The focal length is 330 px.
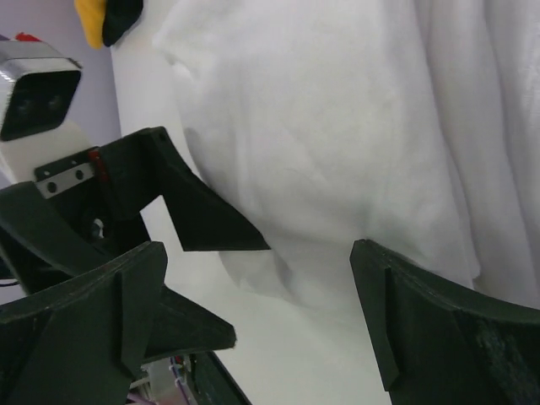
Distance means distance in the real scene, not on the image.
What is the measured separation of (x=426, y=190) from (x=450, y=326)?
62 mm

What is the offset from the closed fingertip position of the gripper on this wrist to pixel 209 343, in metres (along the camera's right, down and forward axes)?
(-0.025, 0.049, 0.012)

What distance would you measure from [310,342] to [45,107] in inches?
8.51

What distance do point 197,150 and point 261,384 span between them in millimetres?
223

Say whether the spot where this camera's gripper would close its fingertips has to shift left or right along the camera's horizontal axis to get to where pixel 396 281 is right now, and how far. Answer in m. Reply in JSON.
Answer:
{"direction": "right", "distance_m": 0.043}

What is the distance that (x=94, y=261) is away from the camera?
152 millimetres

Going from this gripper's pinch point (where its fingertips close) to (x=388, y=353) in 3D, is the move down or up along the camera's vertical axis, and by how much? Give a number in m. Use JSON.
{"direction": "down", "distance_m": 0.029}

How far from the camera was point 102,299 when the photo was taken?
0.093 m

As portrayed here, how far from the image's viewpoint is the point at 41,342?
2.71 inches

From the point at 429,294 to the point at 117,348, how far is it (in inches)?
3.64

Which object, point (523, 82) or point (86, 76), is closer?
point (523, 82)

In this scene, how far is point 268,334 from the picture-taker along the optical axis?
280 mm

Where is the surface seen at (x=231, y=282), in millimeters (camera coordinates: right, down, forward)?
(-40, 77, 329)

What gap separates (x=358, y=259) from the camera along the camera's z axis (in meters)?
0.142

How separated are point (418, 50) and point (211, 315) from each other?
14.3cm

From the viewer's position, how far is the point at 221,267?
1.132 feet

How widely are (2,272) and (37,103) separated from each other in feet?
0.356

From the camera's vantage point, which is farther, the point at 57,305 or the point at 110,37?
the point at 110,37

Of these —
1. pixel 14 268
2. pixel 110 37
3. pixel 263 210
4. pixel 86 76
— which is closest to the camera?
pixel 14 268

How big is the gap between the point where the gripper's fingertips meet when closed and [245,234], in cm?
9.8

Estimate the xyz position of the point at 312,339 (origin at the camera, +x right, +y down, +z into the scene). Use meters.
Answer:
(0.028, 0.093, 0.227)

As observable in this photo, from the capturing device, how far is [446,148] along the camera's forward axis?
117mm

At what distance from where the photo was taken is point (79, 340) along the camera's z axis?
0.082m

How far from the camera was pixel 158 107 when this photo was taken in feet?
1.474

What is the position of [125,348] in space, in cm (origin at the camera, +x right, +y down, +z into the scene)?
(-4.8, 4.7, 10.7)

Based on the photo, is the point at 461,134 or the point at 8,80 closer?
the point at 461,134

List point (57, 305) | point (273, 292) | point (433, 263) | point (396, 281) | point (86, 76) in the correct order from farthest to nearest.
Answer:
1. point (86, 76)
2. point (273, 292)
3. point (433, 263)
4. point (396, 281)
5. point (57, 305)
